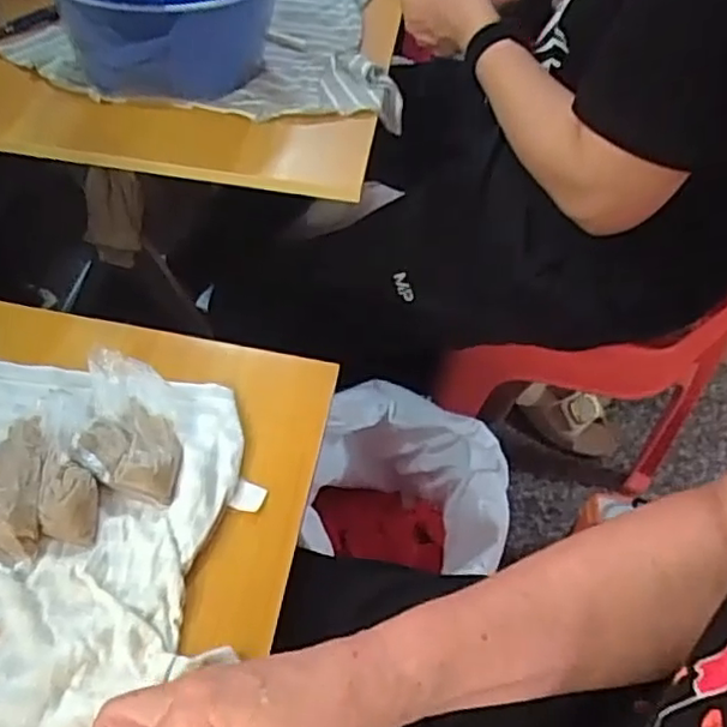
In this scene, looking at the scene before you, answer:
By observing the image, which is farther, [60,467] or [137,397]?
[137,397]

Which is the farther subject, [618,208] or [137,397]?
[618,208]

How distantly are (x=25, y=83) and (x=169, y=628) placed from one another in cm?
56.1

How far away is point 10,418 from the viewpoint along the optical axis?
47.1 centimetres

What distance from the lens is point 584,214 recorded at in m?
0.625

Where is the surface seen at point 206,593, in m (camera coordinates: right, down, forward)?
(-0.091, 0.132, 0.407)

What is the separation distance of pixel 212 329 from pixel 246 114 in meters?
0.572

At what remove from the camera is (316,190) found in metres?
0.607

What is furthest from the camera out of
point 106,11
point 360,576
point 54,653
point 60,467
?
point 106,11

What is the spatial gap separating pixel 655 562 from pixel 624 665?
0.049m

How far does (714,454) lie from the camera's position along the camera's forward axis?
116.0 centimetres

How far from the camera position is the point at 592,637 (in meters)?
0.339

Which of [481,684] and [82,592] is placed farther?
[82,592]

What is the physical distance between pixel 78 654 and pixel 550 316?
54.6 cm

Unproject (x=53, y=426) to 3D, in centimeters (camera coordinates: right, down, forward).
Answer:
(-20.5, 4.2, 45.5)

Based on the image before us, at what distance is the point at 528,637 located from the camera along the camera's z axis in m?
0.329

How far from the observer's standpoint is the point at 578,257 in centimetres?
71.1

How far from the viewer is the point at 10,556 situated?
403mm

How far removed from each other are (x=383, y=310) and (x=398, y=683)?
497 mm

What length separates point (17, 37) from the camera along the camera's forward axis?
73.2 centimetres

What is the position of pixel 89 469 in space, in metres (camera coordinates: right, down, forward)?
(-0.173, 0.067, 0.436)

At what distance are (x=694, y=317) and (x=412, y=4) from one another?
427mm

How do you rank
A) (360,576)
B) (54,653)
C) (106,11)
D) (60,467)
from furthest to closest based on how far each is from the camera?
(106,11)
(360,576)
(60,467)
(54,653)
